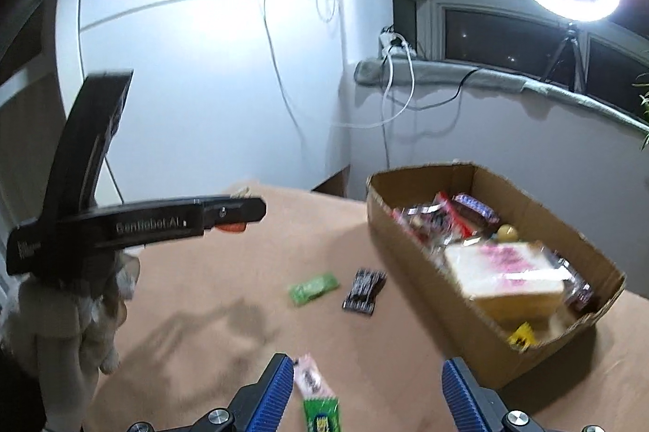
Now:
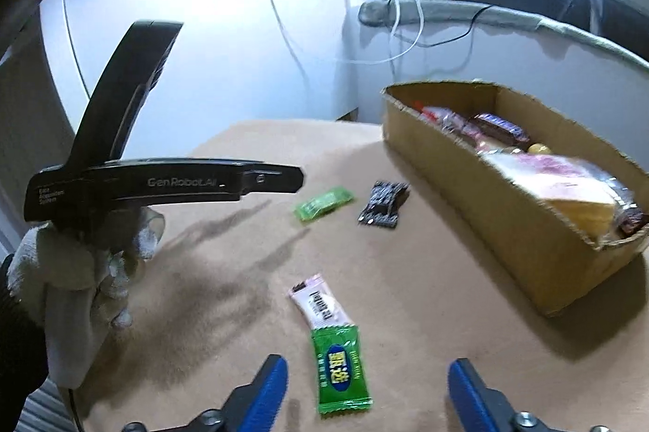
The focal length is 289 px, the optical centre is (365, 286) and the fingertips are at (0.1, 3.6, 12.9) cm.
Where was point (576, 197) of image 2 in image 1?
[523, 291]
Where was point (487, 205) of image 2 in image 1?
[444, 303]
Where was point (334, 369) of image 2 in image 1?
[320, 429]
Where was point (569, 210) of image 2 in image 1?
[517, 302]
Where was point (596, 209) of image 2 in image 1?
[544, 298]
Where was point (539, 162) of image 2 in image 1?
[499, 254]
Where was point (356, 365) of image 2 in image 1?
[336, 427]
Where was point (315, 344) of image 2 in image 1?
[306, 411]
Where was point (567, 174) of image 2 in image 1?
[519, 268]
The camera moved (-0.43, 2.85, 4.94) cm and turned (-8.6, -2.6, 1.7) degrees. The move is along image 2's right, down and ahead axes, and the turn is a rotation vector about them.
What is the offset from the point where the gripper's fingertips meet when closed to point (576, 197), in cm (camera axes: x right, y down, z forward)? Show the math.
Same point in image 1: (523, 291)
Lens distortion: too large to triangulate
Estimated depth ≈ 14.6 cm
Right of the camera ≈ 14.0 cm
Down from the camera ≈ -5.9 cm
Offset = (right, down, depth) - fingertips = (14.0, -5.9, 14.6) - (0.1, 3.6, 12.9) = (13.9, -9.5, 1.7) cm
If I closed now, would that point be between the fingertips? no
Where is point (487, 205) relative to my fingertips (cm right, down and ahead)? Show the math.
Same point in image 1: (444, 303)
Lens distortion: too large to triangulate
Estimated depth ≈ 15.8 cm
Right of the camera ≈ 7.4 cm
Down from the camera ≈ -4.9 cm
Offset = (right, down, depth) - fingertips = (7.4, -4.9, 15.8) - (0.1, 3.6, 12.9) = (7.3, -8.5, 2.9) cm
If I closed now, would that point be between the fingertips? no
